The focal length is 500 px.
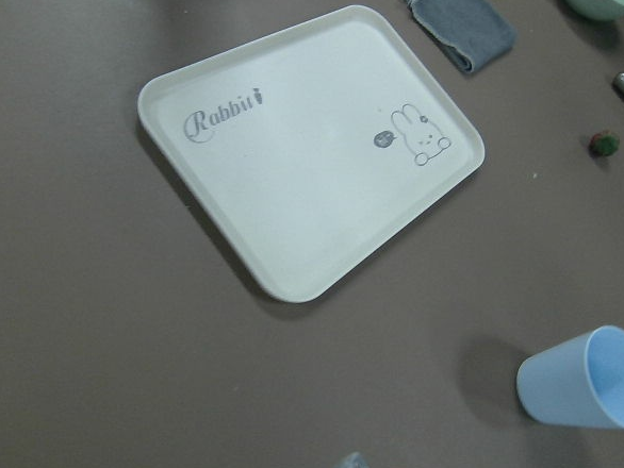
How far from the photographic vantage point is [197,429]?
0.324m

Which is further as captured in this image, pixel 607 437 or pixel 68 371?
pixel 607 437

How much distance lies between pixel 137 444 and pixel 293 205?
214 mm

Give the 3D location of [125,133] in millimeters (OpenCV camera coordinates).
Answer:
(-146, -79, 386)

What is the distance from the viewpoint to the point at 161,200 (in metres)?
0.377

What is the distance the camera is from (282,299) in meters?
0.377

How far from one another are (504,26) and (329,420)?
54.7 centimetres

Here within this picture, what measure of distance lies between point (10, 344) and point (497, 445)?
14.65 inches

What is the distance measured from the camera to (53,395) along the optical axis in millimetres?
300

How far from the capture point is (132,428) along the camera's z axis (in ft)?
1.016

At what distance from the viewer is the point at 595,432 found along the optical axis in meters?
0.458

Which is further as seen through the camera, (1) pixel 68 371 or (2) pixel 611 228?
(2) pixel 611 228

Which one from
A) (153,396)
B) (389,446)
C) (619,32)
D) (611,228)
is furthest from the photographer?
(619,32)

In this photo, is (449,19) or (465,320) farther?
(449,19)

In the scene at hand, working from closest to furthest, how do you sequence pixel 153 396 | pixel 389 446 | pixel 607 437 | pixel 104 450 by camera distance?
1. pixel 104 450
2. pixel 153 396
3. pixel 389 446
4. pixel 607 437

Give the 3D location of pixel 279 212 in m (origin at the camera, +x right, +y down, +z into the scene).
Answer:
(-0.027, -0.018, 0.413)

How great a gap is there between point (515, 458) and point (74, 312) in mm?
364

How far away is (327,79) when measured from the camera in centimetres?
49.5

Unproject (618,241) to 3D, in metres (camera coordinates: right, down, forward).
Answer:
(0.356, 0.009, 0.580)

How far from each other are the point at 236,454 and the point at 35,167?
0.801 ft

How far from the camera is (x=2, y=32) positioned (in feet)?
1.241

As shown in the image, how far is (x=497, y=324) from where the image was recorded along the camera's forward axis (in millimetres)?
460
